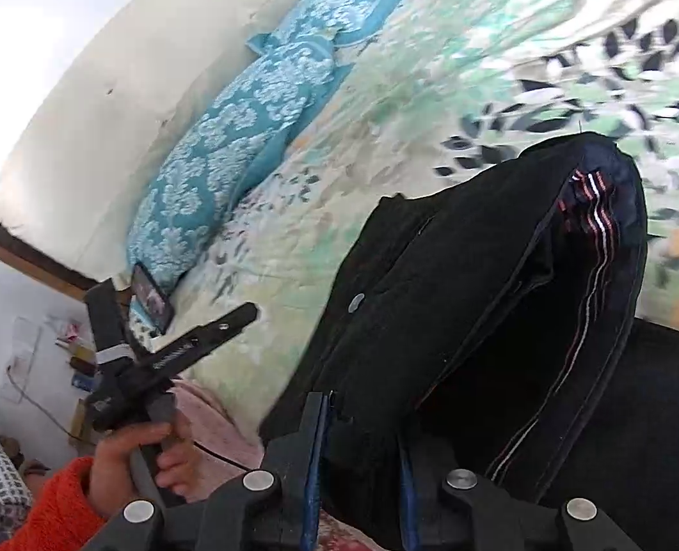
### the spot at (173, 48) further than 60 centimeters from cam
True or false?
true

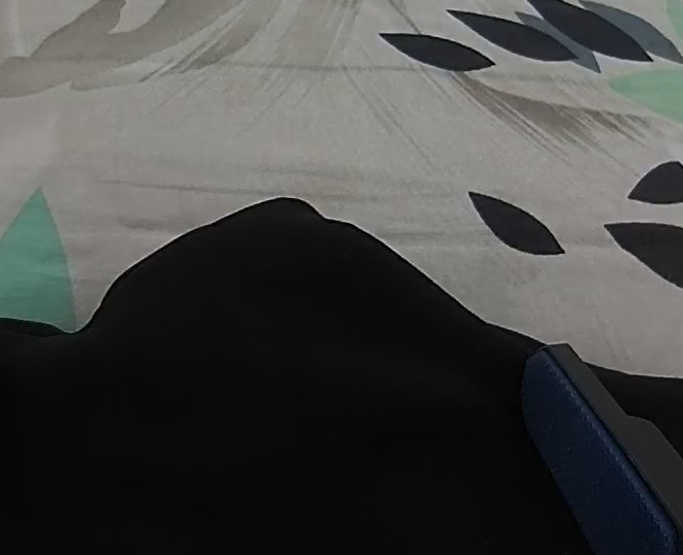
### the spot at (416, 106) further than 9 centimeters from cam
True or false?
true

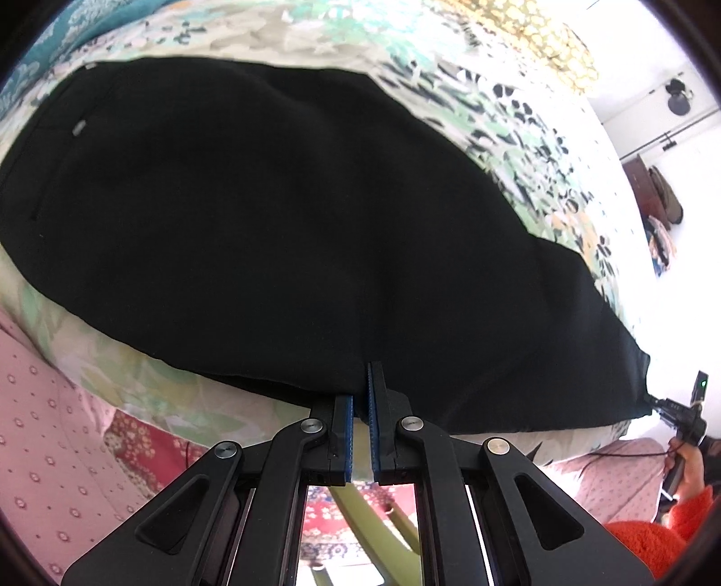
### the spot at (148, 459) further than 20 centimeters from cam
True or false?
true

